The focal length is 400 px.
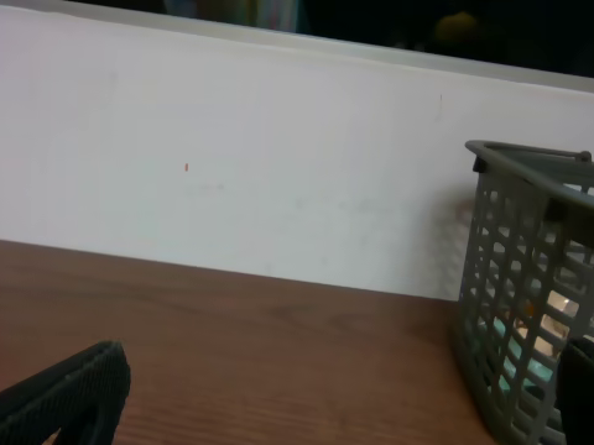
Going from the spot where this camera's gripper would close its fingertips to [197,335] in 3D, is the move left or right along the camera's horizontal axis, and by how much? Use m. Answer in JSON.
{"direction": "left", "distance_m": 0.130}

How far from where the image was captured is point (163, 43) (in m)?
0.57

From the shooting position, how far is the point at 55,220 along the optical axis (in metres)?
0.69

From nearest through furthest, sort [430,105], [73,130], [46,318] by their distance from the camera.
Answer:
1. [46,318]
2. [430,105]
3. [73,130]

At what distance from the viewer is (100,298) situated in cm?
57.1

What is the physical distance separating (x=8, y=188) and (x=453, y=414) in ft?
2.41

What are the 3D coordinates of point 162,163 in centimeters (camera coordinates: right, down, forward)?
(-20.7, -9.1, 63.4)

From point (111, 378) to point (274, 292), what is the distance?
0.57m

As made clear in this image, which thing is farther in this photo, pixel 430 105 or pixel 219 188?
pixel 219 188

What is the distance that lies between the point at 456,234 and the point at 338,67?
317 mm

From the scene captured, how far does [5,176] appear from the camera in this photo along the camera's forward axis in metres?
0.67

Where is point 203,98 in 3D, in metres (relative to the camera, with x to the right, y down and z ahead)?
(-0.136, -0.182, 0.595)

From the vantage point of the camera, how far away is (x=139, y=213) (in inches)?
26.24

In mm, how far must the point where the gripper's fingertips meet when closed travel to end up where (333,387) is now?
393

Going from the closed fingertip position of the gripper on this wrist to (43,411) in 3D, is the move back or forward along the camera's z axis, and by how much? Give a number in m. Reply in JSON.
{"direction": "back", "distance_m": 0.035}

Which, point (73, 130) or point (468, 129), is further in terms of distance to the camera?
point (73, 130)

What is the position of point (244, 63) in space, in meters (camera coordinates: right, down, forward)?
(-0.074, -0.226, 0.574)

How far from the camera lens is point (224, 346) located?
503 mm

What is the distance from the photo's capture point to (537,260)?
32.4 cm

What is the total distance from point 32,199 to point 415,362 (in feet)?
2.11

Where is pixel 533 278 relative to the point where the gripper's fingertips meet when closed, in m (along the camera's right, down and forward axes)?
(0.199, 0.015, 0.238)

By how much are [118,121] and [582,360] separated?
65.8 cm

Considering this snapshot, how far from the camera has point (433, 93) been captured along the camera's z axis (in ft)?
1.86

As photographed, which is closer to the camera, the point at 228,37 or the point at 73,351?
the point at 73,351

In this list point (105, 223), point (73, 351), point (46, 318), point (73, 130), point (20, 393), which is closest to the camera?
point (20, 393)

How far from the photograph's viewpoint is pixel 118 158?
0.64 metres

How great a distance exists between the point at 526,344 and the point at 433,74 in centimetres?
38.5
